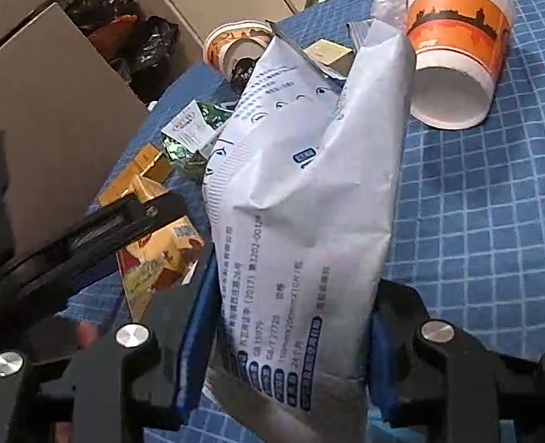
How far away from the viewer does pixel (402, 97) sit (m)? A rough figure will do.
0.09 m
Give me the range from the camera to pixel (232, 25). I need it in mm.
459 mm
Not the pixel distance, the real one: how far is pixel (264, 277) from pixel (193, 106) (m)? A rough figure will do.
0.32 m
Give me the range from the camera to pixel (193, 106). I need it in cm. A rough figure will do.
38 cm
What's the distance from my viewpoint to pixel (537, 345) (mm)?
138 mm
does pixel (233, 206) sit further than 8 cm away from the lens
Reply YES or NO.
YES
